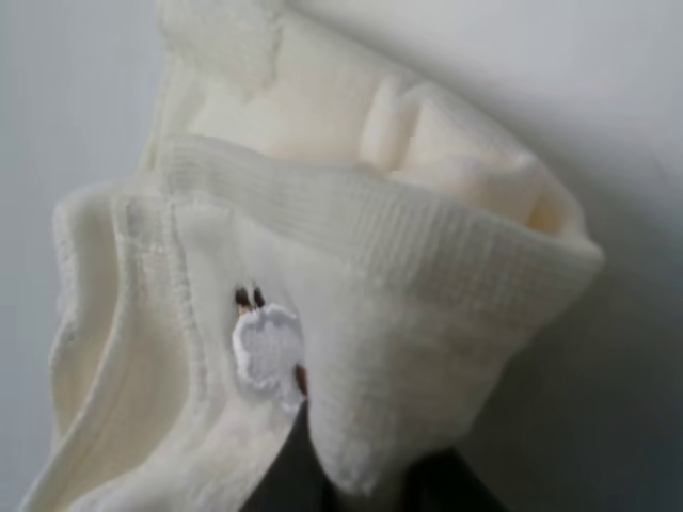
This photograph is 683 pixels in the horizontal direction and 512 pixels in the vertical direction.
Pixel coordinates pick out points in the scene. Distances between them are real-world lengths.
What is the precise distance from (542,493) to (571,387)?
0.77 inches

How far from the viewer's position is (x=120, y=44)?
196mm

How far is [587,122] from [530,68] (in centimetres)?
1.3

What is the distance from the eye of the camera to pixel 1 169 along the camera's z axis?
28.1 cm

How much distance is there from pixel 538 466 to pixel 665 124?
0.057 meters

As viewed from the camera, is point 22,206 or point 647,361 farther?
point 22,206

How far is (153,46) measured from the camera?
184mm

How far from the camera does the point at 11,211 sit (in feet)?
0.912

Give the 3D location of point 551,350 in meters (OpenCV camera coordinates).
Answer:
(0.033, 0.015, 0.105)

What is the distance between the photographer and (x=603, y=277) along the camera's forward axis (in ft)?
0.321

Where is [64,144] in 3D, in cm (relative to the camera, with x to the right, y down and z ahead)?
(-9.9, -4.0, 23.2)

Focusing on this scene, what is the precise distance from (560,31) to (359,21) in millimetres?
42

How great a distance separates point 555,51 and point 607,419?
0.056 m

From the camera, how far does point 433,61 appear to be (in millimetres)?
115

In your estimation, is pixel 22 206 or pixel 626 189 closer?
pixel 626 189

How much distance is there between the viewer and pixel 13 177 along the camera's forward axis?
27.2 cm

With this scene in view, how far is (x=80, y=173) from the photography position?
226mm

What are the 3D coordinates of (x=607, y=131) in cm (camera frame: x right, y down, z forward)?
(3.8, -1.8, 9.5)

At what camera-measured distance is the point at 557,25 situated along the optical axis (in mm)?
99
